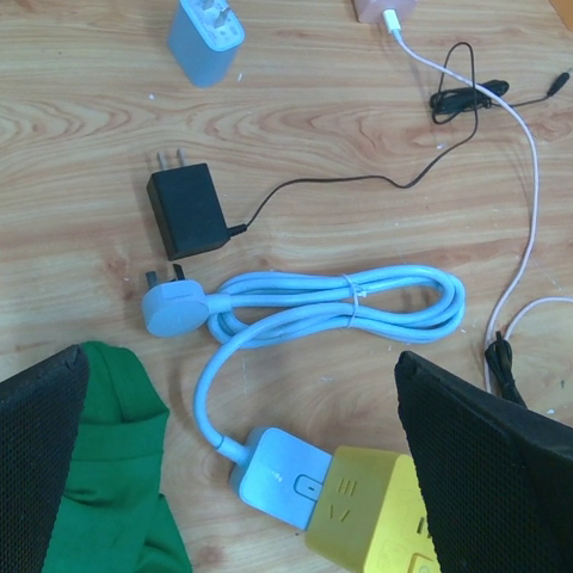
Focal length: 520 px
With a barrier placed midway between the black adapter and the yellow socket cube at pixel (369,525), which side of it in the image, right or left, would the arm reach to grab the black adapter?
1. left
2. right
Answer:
1. left
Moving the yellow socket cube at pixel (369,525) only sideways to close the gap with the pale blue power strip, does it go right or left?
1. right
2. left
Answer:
2. left
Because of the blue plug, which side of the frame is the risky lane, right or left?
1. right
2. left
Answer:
2. left
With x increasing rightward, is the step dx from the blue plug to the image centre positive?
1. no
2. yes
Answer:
2. yes
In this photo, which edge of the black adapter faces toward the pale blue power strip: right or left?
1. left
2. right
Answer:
2. right
